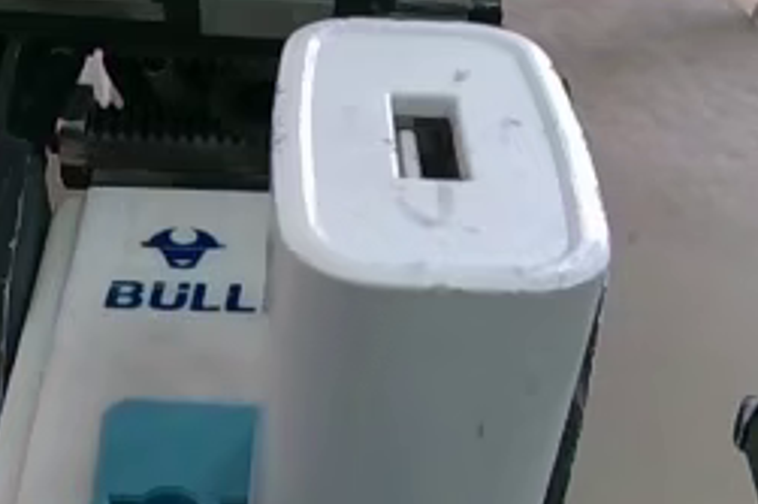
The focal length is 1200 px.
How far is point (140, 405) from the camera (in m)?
0.13
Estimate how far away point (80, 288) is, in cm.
15.2
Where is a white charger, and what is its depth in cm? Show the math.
Position in the image: (418, 378)
Edges: (271, 350), (581, 369)
Size in pixels = sqrt((581 - 271)**2 + (369 - 350)**2) = 311 px
Real size ~ 2.3 cm
Distance from the camera = focal length * real size / size in pixels = 1200 * 2.3 / 311 = 8.9 cm
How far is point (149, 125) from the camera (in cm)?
18.8
